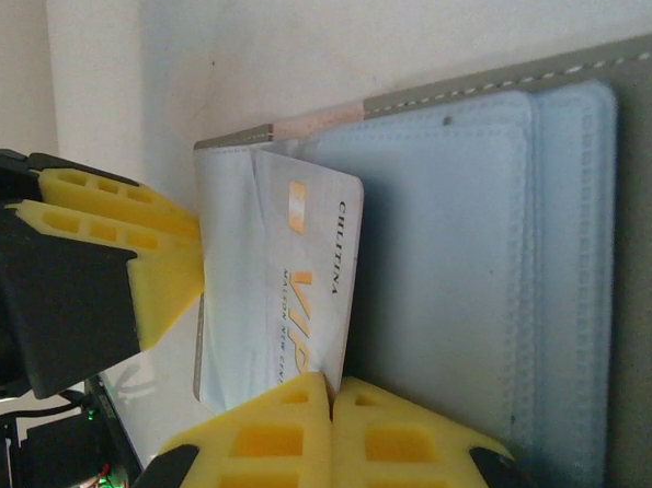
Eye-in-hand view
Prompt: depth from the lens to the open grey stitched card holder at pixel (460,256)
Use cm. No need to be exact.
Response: 7 cm

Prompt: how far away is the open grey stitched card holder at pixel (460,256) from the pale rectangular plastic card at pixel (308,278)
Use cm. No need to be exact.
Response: 4 cm

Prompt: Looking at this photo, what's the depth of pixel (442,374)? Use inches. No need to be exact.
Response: 3 in

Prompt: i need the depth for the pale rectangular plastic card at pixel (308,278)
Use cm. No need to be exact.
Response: 10 cm

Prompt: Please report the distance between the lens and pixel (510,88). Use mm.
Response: 68 mm

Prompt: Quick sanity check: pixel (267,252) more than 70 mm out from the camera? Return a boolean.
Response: true

